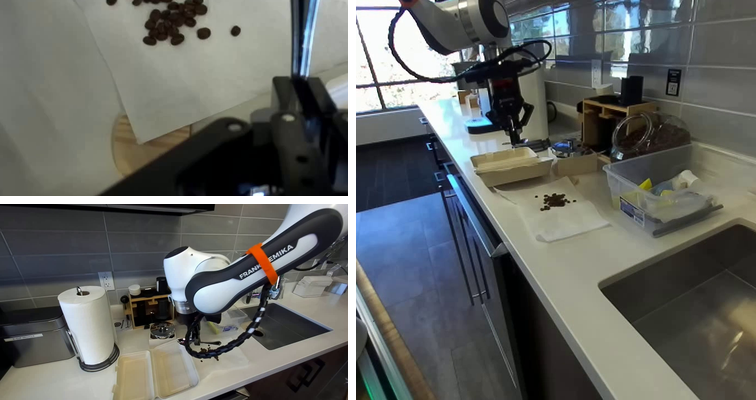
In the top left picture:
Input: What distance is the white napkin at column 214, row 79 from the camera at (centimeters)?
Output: Around 32.3 centimeters.
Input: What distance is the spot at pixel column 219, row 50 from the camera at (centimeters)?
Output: Around 31.7 centimeters.
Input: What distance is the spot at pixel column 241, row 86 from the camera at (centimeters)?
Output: Around 31.7 centimeters.
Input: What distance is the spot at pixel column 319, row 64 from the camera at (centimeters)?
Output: Around 29.2 centimeters.
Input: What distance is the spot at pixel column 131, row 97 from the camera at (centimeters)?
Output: Around 34.5 centimeters.
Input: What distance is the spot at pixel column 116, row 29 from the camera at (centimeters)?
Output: Around 34.0 centimeters.
